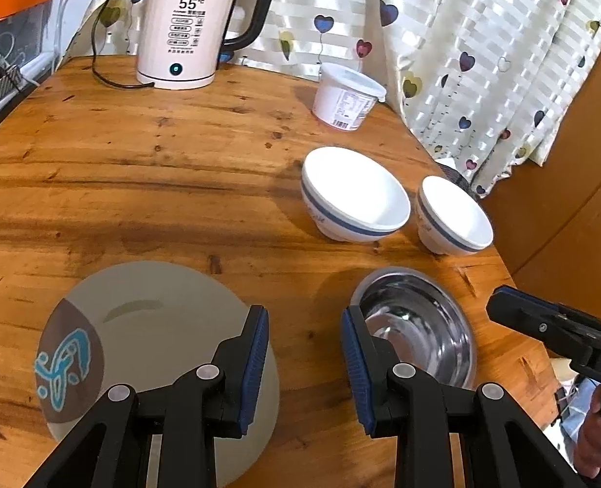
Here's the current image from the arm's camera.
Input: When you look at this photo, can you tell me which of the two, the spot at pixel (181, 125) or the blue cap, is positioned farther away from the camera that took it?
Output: no blue cap visible
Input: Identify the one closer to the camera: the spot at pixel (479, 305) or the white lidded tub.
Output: the spot at pixel (479, 305)
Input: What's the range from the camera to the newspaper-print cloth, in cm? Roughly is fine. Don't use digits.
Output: no newspaper-print cloth in view
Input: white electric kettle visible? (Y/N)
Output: Y
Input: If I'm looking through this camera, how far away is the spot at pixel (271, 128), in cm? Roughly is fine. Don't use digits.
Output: forty-one centimetres
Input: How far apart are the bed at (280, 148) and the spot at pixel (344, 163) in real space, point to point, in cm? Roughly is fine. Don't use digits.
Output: no bed in view
